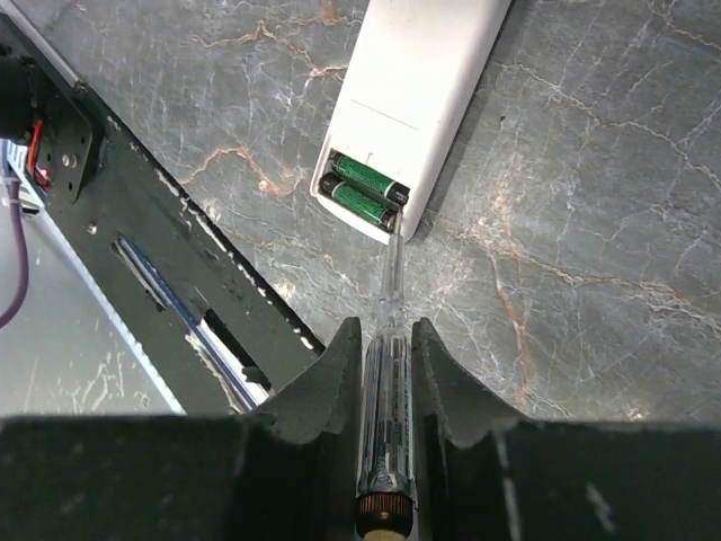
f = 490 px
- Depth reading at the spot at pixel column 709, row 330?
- 150 mm
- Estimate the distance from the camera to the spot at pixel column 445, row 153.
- 196 mm
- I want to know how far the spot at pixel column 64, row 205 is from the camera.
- 401 mm
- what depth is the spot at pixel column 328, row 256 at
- 246 mm
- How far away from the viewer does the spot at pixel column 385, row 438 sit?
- 99 mm
